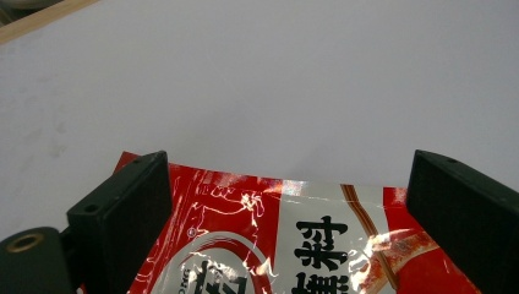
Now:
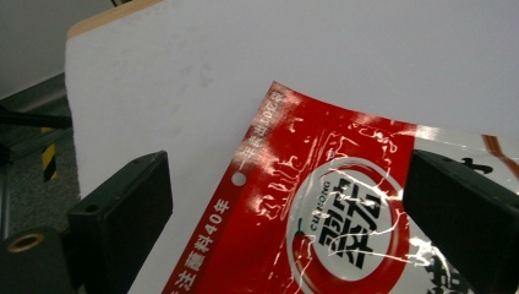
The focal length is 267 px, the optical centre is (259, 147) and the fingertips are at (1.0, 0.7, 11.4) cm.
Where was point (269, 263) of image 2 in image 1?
out of view
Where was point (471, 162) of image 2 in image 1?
[330, 220]
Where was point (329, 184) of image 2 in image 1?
[189, 272]
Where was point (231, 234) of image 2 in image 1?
out of view
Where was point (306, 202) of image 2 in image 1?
out of view
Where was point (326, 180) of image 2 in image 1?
[186, 268]
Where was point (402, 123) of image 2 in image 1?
[268, 179]
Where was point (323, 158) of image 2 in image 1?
[183, 240]
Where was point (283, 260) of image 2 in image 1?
out of view
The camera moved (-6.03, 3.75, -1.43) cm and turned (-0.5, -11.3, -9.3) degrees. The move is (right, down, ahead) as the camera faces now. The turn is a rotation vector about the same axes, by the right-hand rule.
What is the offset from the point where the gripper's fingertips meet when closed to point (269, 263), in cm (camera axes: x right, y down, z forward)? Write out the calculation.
In image 1: out of view, so can't triangulate
Depth by eye ≈ 13.5 cm
Right of the camera = (x − centre x) × depth ÷ focal length = (269 − 259) × 13.5 ÷ 267 = 0.5 cm
Down from the camera = (y − centre y) × depth ÷ focal length = (263 − 147) × 13.5 ÷ 267 = 5.9 cm
Offset = (right, down, depth) − fingertips = (0.5, 5.9, 13.5) − (1.0, 0.7, 11.4) = (-0.5, 5.2, 2.1) cm
Is that point where the fingertips would close? no
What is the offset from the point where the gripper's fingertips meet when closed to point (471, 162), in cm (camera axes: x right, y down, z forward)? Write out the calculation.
In image 1: (330, 220)
Lens distortion: small
Without the rotation = (330, 220) rotated by (0.5, 11.3, 9.3) degrees = (376, 238)
Disparity in x = 376 − 471 = -95 px
Pixels from centre = 376 − 259 = 117 px
Depth = (focal length × move right − pixels from centre × move ahead) ÷ disparity = (267 × (-6.03) − 117 × (-1.43)) ÷ (-95) = (-1610.01 − (-167.31)) ÷ (-95) = -1442.7 ÷ (-95) = 15.2 cm
Right of the camera = (x − centre x) × depth ÷ focal length = (471 − 259) × 15.2 ÷ 267 = 12.1 cm
Down from the camera = (y − centre y) × depth ÷ focal length = (162 − 147) × 15.2 ÷ 267 = 0.9 cm
Offset = (right, down, depth) − fingertips = (12.1, 0.9, 15.2) − (1.0, 0.7, 11.4) = (11.1, 0.2, 3.8) cm
Is that point where the fingertips would close? no
